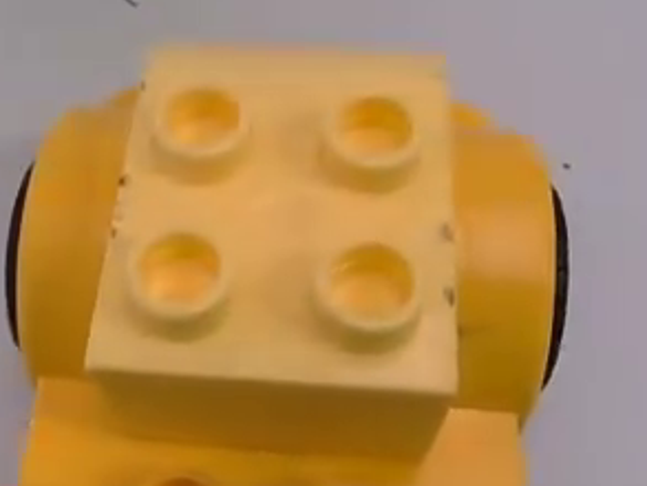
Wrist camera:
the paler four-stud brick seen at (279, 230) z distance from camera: 0.080 metres
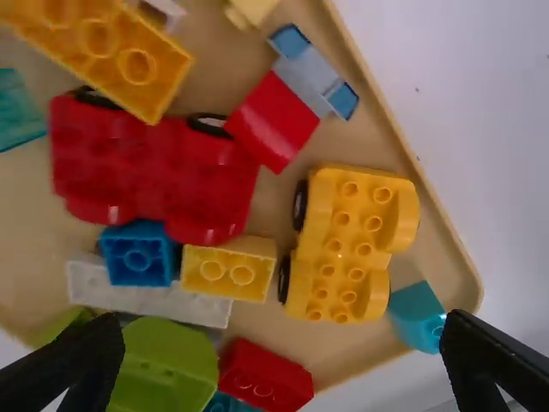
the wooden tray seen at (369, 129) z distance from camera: 0.176 metres
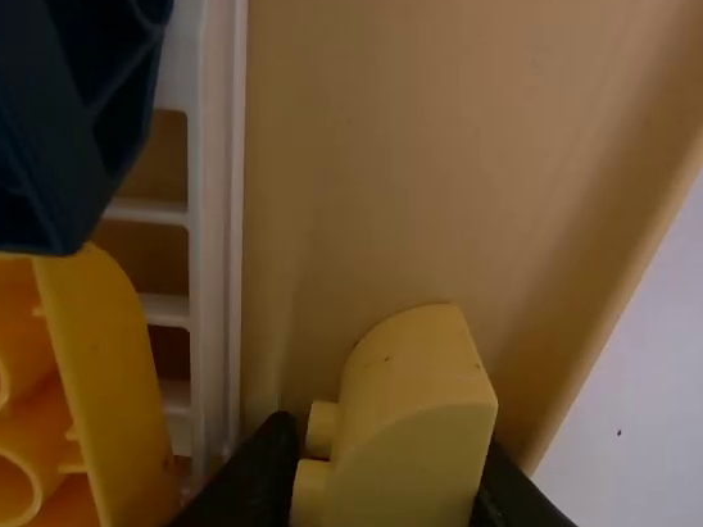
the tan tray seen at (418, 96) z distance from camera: 0.078 metres
